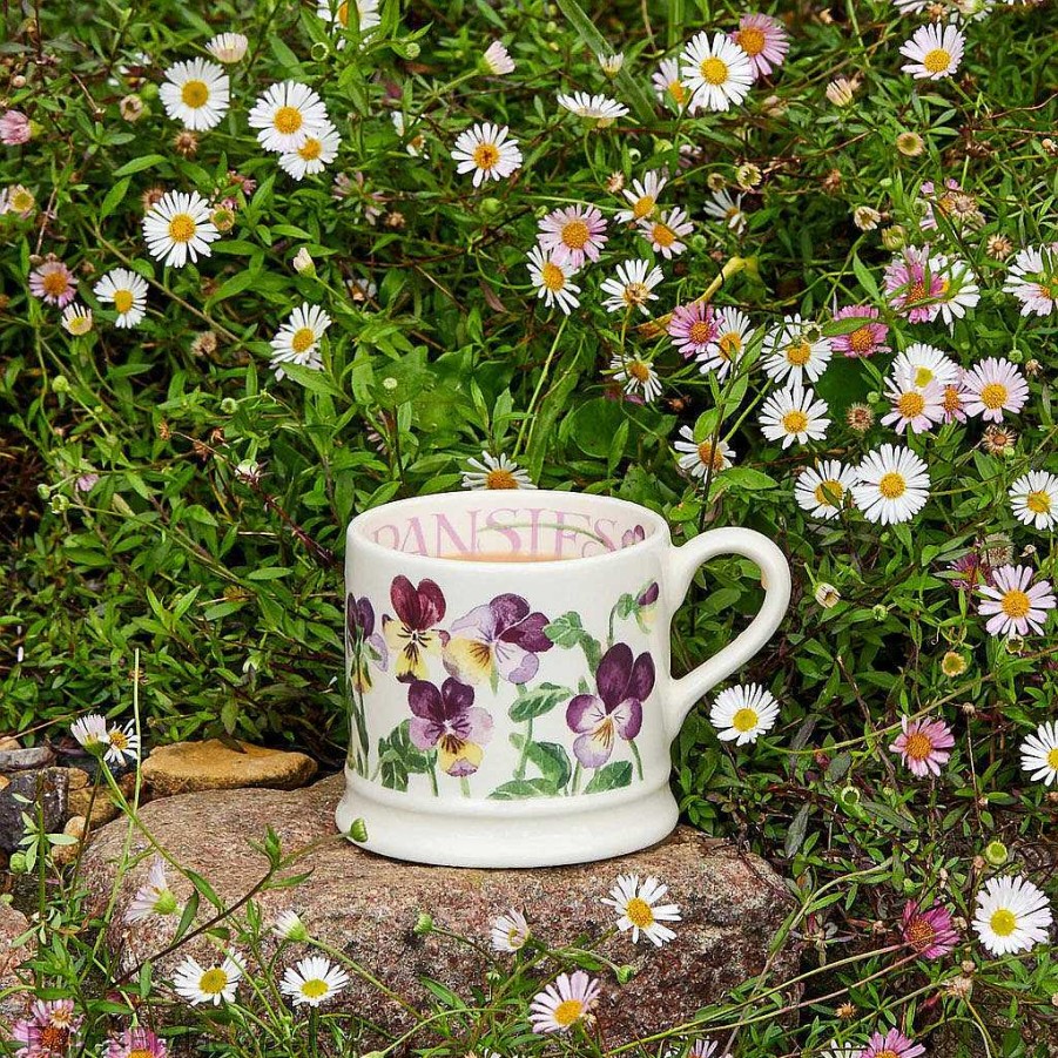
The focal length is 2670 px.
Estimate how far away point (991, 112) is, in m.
0.716
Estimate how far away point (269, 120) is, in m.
0.716
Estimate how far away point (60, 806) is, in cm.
68.0
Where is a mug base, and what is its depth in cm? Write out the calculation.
Position in the image: (506, 827)
Opposite edges: (337, 824), (673, 827)
Size in the image = sqrt((673 - 337)^2 + (827 - 824)^2) = 336 px
Physical size ≈ 7.7 cm
Depth = focal length * physical size / size in the image = 2670 * 7.7 / 336 = 61.2 cm
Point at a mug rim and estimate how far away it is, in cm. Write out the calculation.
Position in the image: (505, 500)
Opposite edges: (348, 529), (669, 531)
Size in the image = sqrt((669 - 348)^2 + (531 - 529)^2) = 321 px
Physical size ≈ 7.7 cm
Depth = focal length * physical size / size in the image = 2670 * 7.7 / 321 = 64.0 cm
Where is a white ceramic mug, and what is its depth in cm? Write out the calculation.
Position in the image: (523, 673)
Opposite edges: (339, 828), (741, 529)
Size in the image = sqrt((741 - 339)^2 + (828 - 529)^2) = 501 px
Physical size ≈ 11.5 cm
Depth = focal length * physical size / size in the image = 2670 * 11.5 / 501 = 61.3 cm
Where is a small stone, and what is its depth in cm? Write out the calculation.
Position in the image: (223, 768)
Opposite edges: (143, 768), (315, 767)
Size in the image = sqrt((315 - 143)^2 + (768 - 767)^2) = 172 px
Physical size ≈ 4.4 cm
Depth = focal length * physical size / size in the image = 2670 * 4.4 / 172 = 68.3 cm
